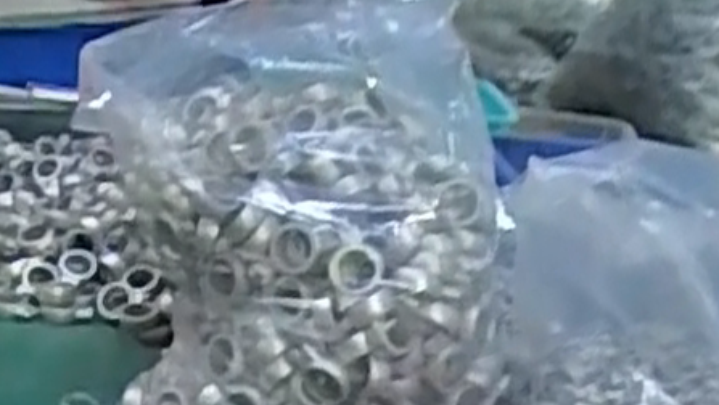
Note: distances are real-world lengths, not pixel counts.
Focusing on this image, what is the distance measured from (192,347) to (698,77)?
883mm

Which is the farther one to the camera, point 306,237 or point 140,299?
point 140,299

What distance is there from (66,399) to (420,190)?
233 millimetres

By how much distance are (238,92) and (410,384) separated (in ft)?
0.667

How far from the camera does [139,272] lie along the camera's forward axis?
0.820m

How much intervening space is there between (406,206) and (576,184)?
3.36 inches

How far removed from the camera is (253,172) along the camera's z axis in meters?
0.623

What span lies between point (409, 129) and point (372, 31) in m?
0.060

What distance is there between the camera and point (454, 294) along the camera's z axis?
0.607 m

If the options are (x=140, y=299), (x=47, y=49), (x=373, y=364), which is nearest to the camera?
(x=373, y=364)

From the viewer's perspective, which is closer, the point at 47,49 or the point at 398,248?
the point at 398,248

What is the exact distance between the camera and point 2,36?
1.276 m

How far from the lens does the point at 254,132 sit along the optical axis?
61.5cm

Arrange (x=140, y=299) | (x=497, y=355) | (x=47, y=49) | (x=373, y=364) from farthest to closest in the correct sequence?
1. (x=47, y=49)
2. (x=140, y=299)
3. (x=497, y=355)
4. (x=373, y=364)

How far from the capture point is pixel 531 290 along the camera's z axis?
2.174 feet

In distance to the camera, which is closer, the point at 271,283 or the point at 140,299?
the point at 271,283

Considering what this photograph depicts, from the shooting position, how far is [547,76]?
1.598 meters

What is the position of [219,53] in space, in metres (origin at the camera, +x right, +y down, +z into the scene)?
(-0.077, -0.082, 0.658)

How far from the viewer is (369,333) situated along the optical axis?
58.8cm

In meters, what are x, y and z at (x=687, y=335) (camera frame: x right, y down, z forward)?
(0.175, 0.071, 0.654)

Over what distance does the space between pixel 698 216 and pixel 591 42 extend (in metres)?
0.918

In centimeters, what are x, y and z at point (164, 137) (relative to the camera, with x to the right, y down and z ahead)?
(-10.2, -3.4, 63.0)

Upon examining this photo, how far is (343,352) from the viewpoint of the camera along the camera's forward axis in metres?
0.593
